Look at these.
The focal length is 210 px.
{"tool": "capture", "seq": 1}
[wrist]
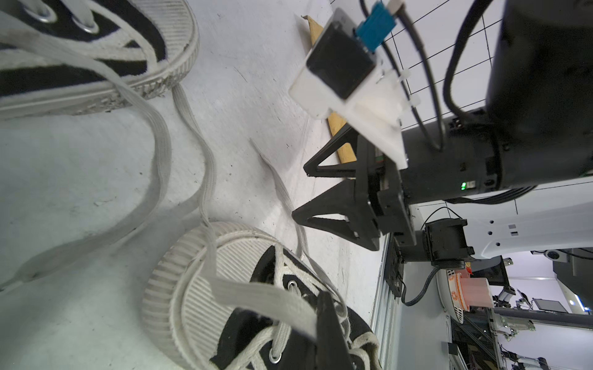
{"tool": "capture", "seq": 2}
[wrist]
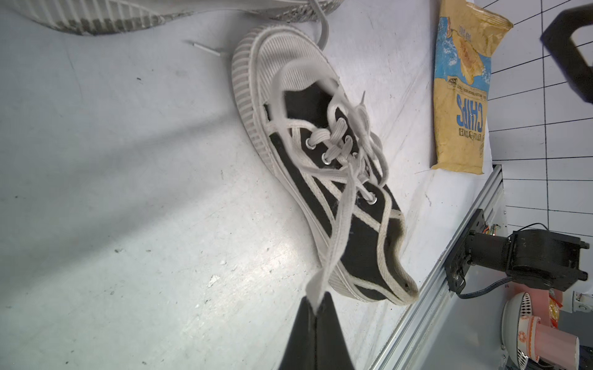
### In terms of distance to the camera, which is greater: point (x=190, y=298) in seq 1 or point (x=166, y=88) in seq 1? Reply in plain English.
Measured from the camera, the farther of point (x=190, y=298) in seq 1 and point (x=166, y=88) in seq 1 is point (x=166, y=88) in seq 1.

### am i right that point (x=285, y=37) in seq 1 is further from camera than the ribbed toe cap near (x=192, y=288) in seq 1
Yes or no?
yes

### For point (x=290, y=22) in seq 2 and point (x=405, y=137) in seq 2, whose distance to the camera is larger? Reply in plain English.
Of point (x=290, y=22) in seq 2 and point (x=405, y=137) in seq 2, the more remote from the camera is point (x=405, y=137) in seq 2.

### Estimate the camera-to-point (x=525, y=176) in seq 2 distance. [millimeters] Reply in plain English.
Relative to the camera, point (x=525, y=176) in seq 2 sits at a depth of 532 millimeters.

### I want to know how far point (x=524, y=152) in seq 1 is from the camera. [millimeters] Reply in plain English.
The depth of point (x=524, y=152) in seq 1 is 128 millimeters.

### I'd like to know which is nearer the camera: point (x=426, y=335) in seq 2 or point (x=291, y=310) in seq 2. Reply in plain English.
In the depth comparison of point (x=426, y=335) in seq 2 and point (x=291, y=310) in seq 2, the closer one is point (x=291, y=310) in seq 2.

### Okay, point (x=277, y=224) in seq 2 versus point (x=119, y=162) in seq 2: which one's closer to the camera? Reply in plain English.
Between point (x=277, y=224) in seq 2 and point (x=119, y=162) in seq 2, the one more in the foreground is point (x=119, y=162) in seq 2.

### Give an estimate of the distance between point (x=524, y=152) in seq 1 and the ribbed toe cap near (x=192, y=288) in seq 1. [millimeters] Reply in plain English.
A string stretched from point (x=524, y=152) in seq 1 to the ribbed toe cap near (x=192, y=288) in seq 1 would measure 208 millimeters.

